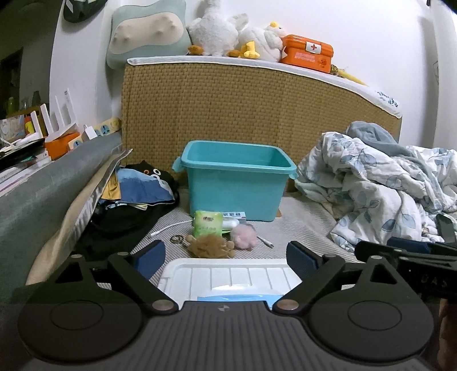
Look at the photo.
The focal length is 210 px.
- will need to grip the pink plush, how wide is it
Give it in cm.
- 5.3cm
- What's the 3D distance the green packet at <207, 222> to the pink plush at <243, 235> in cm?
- 7.8cm
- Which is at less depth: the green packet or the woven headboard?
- the green packet
